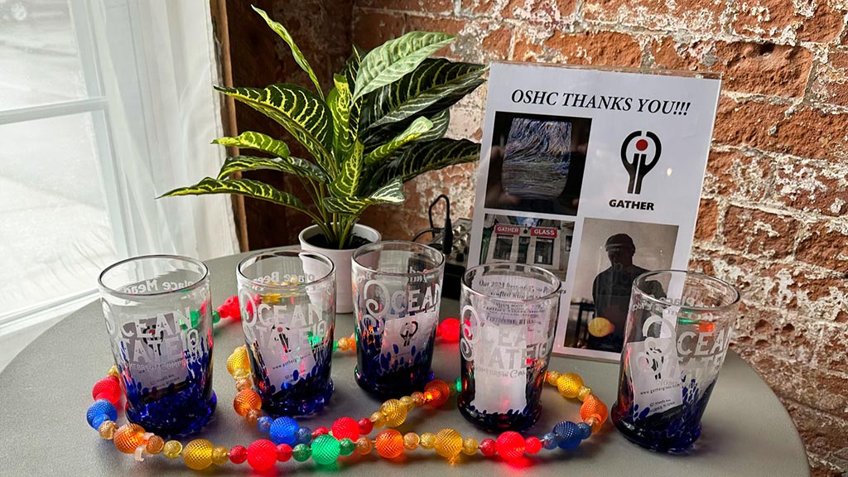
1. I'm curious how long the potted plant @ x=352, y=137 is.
roughly 0.335 metres
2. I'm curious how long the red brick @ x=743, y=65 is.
roughly 0.185 metres
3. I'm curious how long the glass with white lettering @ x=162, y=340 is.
roughly 0.147 metres
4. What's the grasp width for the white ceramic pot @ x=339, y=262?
roughly 0.095 metres
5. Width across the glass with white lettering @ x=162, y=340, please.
roughly 0.081 metres
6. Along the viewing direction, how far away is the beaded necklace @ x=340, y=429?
roughly 0.757 metres
